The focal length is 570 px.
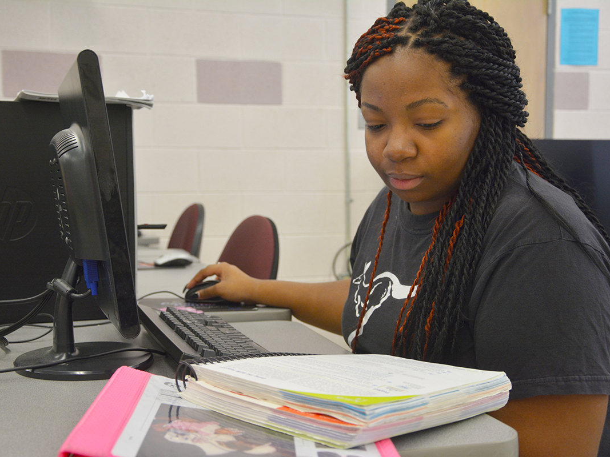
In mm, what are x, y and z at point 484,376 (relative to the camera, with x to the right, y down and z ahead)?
(188, 155, 600)

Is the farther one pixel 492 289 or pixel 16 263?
pixel 16 263

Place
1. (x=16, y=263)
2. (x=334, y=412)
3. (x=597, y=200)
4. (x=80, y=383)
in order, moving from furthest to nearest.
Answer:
(x=597, y=200), (x=16, y=263), (x=80, y=383), (x=334, y=412)

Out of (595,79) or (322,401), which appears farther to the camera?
(595,79)

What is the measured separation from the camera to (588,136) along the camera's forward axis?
3.51 metres

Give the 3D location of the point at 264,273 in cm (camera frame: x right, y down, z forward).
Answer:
(-13, 14, 179)

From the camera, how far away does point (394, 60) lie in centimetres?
83

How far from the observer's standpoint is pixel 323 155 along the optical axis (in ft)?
11.2

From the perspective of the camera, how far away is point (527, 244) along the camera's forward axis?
2.42 feet

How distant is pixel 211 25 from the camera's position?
318cm

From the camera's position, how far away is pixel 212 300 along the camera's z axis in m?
1.31

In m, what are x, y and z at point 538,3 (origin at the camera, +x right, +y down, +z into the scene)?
(1.19, -1.15, 2.92)

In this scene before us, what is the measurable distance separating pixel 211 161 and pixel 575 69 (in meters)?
2.23

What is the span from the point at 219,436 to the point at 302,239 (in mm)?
2930

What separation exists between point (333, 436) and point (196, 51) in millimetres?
2988

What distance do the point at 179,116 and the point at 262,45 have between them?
63 centimetres

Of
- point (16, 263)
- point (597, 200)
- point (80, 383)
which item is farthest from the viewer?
point (597, 200)

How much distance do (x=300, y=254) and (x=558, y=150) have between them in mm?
1729

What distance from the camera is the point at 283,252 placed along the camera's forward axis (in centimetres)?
343

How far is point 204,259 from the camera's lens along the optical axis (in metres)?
3.32

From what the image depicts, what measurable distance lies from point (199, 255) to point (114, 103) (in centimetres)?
147

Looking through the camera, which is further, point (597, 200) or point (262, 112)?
point (262, 112)

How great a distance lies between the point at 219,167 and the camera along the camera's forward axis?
328cm
